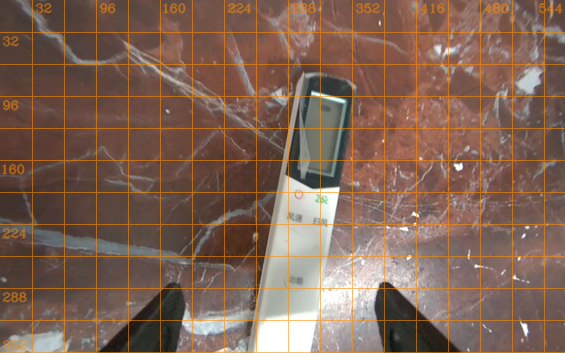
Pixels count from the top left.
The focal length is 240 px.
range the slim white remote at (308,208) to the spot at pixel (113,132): 11.4 cm
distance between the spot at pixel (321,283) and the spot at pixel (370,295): 4.7 cm
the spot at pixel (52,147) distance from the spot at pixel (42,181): 1.8 cm
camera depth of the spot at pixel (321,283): 12.6 cm
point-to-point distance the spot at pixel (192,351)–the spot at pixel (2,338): 9.7 cm
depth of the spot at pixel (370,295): 15.2 cm
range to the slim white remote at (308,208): 12.1 cm
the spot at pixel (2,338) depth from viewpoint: 12.7 cm
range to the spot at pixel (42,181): 12.6 cm
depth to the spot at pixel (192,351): 14.0 cm
